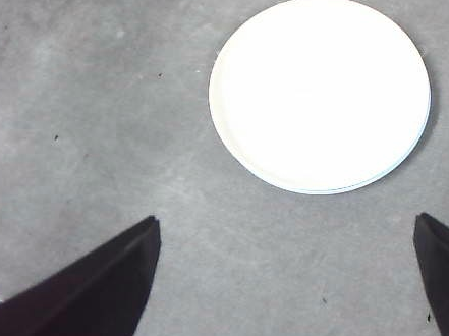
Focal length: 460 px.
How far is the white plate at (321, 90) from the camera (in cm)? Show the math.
Actual size ≈ 20.1 cm
Opposite edges: (224, 143), (414, 48)
Size in the image = sqrt((414 - 224)^2 + (143 - 48)^2) = 212 px
Distance from the camera = focal length * actual size / size in the image = 460 * 20.1 / 212 = 43.6 cm
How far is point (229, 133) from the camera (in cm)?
43.1
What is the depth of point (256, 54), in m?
0.48
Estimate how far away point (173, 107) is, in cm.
47.2
